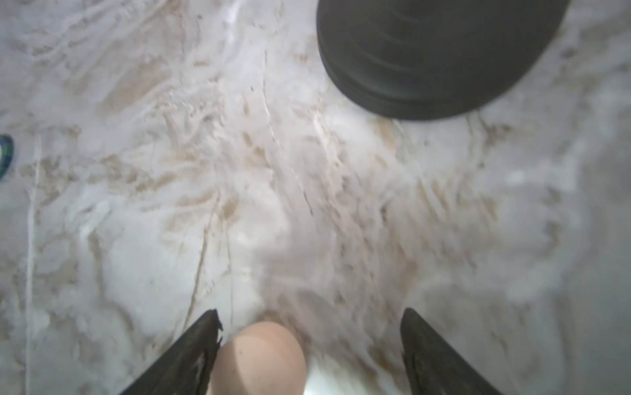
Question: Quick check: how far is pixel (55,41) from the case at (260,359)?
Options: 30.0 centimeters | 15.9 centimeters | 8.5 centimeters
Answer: 30.0 centimeters

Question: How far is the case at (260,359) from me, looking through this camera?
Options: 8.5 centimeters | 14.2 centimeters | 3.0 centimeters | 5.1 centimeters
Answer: 8.5 centimeters

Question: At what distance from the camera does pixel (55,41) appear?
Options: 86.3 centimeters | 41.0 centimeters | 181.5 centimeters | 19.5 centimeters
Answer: 19.5 centimeters

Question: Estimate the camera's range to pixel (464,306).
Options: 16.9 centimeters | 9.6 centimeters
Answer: 9.6 centimeters

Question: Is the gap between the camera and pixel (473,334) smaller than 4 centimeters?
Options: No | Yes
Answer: No

